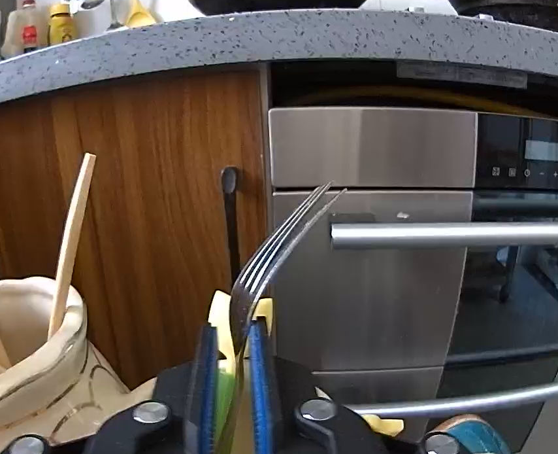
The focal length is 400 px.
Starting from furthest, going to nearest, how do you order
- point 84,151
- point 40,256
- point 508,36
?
point 40,256 → point 84,151 → point 508,36

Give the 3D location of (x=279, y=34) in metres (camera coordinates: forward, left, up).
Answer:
(0.301, -0.003, 0.156)

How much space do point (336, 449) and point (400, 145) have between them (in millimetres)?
323

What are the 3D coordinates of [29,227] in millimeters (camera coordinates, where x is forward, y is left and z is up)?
(397, 283, 1)

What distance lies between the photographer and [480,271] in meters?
0.393

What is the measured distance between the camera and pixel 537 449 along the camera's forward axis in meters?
0.485

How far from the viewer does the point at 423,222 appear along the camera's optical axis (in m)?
0.376

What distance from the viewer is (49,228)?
0.397 m

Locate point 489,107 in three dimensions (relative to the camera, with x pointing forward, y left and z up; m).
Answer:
(0.382, -0.232, 0.128)

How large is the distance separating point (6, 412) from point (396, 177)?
348 mm

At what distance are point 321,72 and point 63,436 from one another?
0.368 m

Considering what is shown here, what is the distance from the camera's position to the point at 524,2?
0.475 meters

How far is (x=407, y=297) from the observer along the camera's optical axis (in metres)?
0.403

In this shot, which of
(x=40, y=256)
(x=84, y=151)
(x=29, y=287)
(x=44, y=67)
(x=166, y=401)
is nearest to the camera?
(x=166, y=401)

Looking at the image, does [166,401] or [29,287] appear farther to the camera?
[29,287]

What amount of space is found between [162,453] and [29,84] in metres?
0.377

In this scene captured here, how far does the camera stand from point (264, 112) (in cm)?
35.4

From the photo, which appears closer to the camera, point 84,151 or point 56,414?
point 56,414

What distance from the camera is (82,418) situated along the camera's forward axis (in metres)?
0.109

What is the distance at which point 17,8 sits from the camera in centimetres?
79.6

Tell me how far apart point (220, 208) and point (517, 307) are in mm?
356

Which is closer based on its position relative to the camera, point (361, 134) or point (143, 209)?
point (361, 134)

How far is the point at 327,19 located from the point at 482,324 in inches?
14.24
